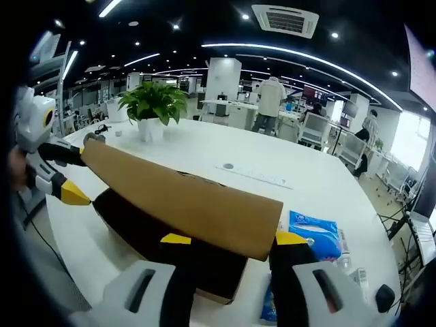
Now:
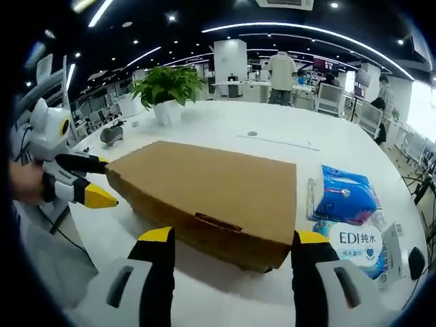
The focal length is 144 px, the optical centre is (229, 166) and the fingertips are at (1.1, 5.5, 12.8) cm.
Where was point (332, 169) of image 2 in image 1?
[300, 215]
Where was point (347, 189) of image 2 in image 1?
[311, 238]
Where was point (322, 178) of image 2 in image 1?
[288, 225]
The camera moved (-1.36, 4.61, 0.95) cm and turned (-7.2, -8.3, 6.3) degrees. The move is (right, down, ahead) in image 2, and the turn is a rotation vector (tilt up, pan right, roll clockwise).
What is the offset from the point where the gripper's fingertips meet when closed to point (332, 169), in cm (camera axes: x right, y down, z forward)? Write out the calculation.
Match in image 1: (300, 215)
Lens distortion: too large to triangulate
Depth ≈ 24.2 cm
Right of the camera ≈ 21.4 cm
Down from the camera ≈ 0.6 cm
Offset = (right, down, depth) - fingertips = (21.4, 0.6, 24.2) - (1.1, 5.5, 12.8) = (20.3, -4.9, 11.4) cm
Between the fingers? no
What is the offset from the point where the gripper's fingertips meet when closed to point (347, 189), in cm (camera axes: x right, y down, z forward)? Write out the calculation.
Match in image 1: (311, 238)
Lens distortion: too large to triangulate
Depth ≈ 19.1 cm
Right of the camera ≈ 21.3 cm
Down from the camera ≈ 4.2 cm
Offset = (right, down, depth) - fingertips = (21.3, 4.2, 19.1) - (1.1, 5.5, 12.8) = (20.2, -1.3, 6.3) cm
Between the fingers? no
